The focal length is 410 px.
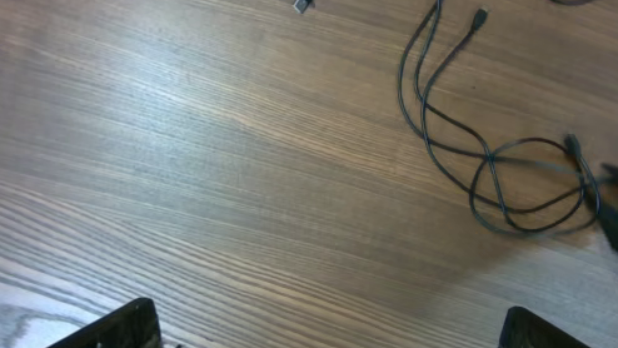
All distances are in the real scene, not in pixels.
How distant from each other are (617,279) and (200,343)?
434 mm

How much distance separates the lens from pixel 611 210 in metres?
0.404

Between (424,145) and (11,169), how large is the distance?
1.325 ft

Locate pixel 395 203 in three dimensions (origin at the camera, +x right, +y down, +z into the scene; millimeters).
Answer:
(88, 30, 405)

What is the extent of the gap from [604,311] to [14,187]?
23.96 inches

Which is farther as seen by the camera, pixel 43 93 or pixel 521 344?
pixel 43 93

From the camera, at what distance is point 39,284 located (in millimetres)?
404

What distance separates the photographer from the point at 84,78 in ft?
1.343

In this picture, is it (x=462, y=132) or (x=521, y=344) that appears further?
(x=462, y=132)

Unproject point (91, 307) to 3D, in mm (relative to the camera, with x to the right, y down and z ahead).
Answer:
(-210, 129, 404)

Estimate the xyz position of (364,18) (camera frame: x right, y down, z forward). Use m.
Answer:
(0.057, -0.158, 0.410)

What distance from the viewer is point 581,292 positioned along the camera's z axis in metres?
0.401

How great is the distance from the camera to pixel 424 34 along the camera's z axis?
40.9 centimetres

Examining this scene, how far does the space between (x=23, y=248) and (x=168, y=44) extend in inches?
9.51

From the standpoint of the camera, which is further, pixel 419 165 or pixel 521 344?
pixel 419 165

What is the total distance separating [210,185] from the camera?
406mm

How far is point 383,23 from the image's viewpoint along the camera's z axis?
0.410 meters

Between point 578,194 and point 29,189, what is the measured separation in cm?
55.1

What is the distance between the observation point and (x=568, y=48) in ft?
1.339

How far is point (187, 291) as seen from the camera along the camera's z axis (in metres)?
0.403

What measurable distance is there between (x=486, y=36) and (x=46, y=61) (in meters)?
0.438
